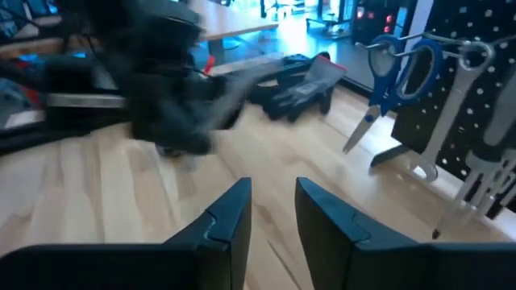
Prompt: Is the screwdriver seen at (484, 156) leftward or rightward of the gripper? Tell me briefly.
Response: Right!

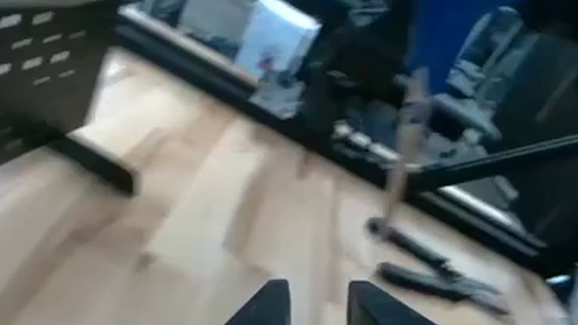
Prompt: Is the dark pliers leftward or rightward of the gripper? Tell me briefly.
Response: Right!

